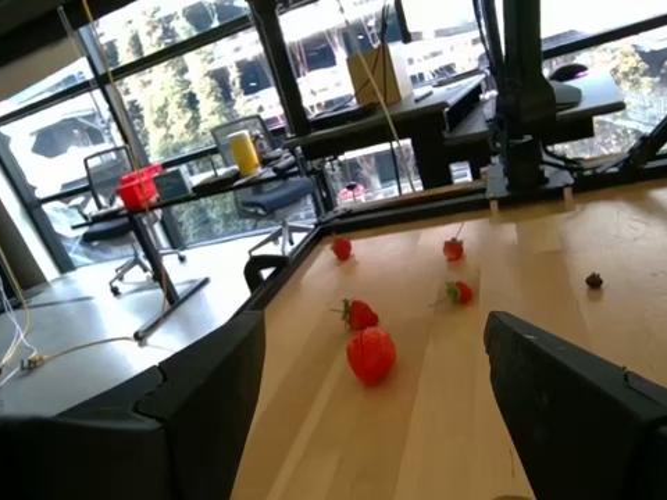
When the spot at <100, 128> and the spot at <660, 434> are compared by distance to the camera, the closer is the spot at <660, 434>.
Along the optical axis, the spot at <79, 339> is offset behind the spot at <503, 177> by seven feet.
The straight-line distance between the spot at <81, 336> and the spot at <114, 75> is seven feet.
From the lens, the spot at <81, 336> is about nine feet away.
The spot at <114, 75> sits eleven feet from the camera.
